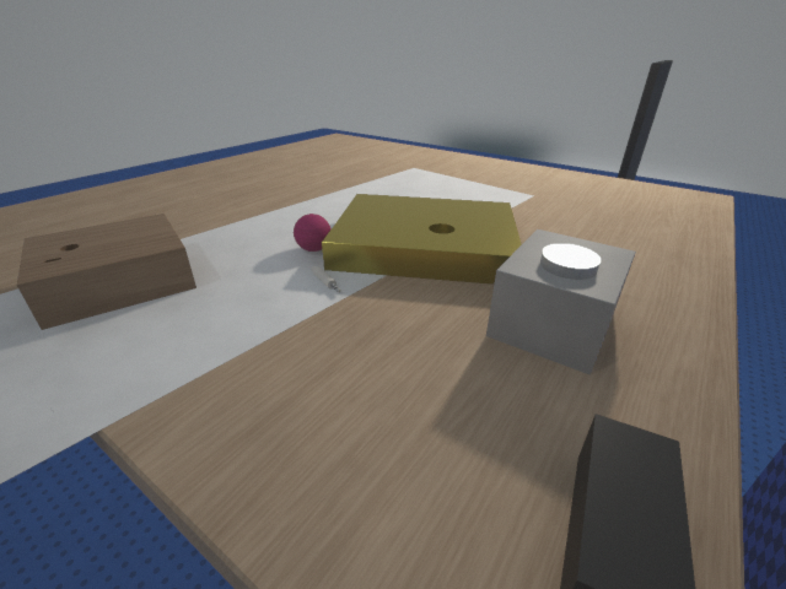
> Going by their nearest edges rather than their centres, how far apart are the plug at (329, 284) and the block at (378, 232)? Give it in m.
0.007
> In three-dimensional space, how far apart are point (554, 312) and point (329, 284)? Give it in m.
0.192
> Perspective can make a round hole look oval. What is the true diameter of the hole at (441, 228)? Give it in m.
0.027
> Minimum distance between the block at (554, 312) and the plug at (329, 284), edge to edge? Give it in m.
0.132
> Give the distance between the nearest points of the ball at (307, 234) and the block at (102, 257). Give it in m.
0.104
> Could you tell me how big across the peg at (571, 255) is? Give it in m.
0.038
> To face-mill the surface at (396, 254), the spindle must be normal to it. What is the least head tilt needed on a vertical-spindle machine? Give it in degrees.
89
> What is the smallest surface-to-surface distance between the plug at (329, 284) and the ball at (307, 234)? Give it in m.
0.032
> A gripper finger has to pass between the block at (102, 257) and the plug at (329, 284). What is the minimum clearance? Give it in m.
0.104
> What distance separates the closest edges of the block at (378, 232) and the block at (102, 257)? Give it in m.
0.117
